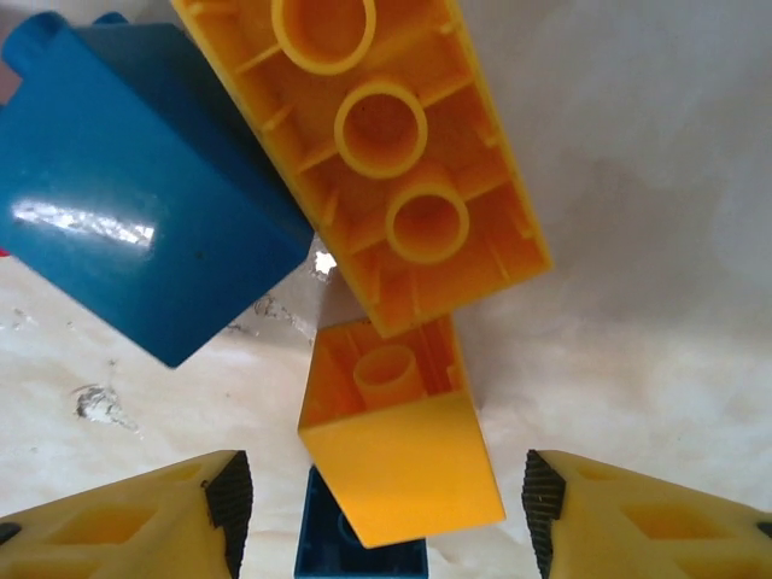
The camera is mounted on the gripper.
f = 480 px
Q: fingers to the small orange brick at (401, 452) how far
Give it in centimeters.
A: 1
